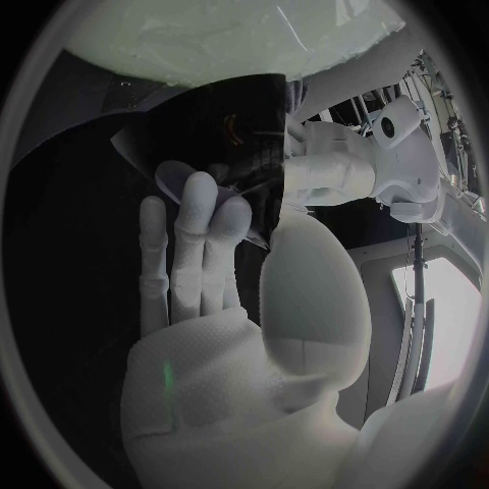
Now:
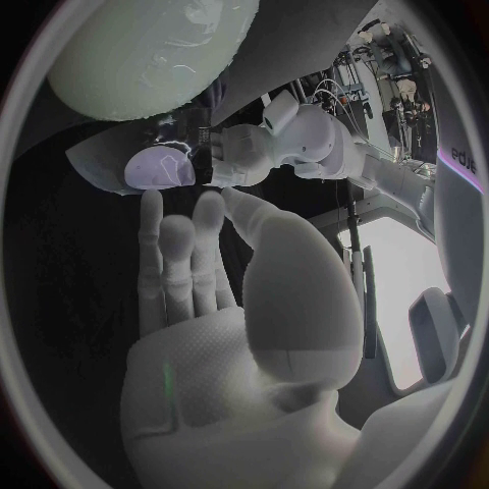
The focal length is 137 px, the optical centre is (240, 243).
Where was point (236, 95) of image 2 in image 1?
[305, 104]
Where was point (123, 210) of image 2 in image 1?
[175, 212]
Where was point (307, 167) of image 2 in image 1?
[407, 210]
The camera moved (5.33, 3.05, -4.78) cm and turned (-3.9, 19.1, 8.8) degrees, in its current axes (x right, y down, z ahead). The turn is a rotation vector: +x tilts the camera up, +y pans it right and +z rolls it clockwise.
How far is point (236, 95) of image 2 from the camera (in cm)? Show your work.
In image 1: (305, 104)
Lens distortion: too large to triangulate
Depth by eye ≈ 40.4 cm
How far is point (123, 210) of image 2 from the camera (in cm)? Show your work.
In image 1: (175, 212)
Lens distortion: too large to triangulate
Depth by eye ≈ 42.5 cm
